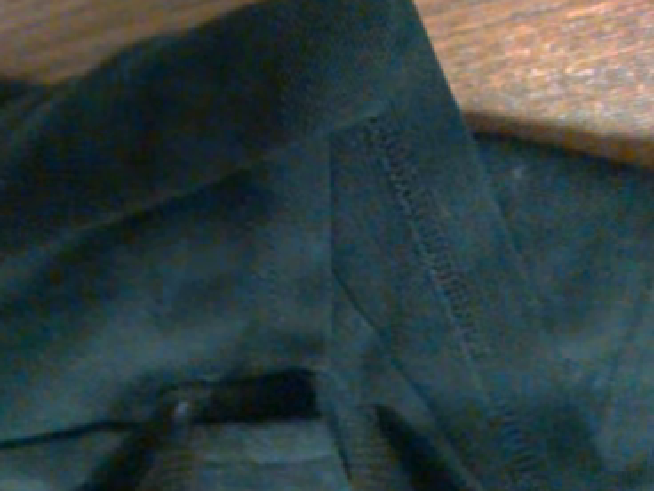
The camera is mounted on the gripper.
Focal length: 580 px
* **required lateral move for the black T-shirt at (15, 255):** left
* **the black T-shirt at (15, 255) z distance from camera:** 151 millimetres
